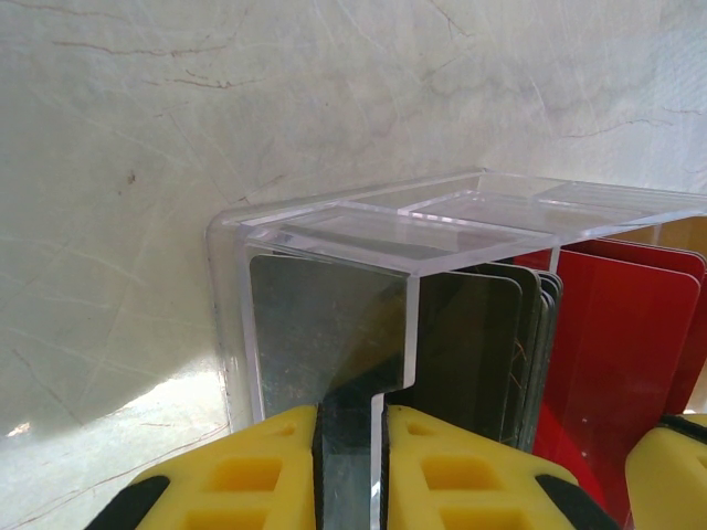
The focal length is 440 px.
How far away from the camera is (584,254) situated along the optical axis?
0.097 meters

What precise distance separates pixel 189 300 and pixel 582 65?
6.48 inches

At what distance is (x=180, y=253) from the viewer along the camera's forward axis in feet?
0.301

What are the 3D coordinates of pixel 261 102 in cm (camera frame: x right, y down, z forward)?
(-1.8, -3.5, 9.3)

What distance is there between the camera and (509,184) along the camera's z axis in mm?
152

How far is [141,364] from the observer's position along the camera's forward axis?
94 mm

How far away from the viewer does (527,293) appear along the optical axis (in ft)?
0.248

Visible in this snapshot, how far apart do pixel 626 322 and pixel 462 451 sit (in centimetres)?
5.5

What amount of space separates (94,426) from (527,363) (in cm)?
8.9

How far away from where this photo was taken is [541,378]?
0.273ft

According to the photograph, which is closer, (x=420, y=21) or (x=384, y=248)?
(x=384, y=248)

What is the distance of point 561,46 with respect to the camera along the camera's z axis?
0.152 meters

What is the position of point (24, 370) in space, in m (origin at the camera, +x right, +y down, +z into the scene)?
(-0.060, 0.020, 0.080)

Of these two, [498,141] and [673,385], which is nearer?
[673,385]

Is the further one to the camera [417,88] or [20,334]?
[417,88]

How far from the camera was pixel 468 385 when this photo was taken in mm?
84

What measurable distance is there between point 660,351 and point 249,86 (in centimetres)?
10.6
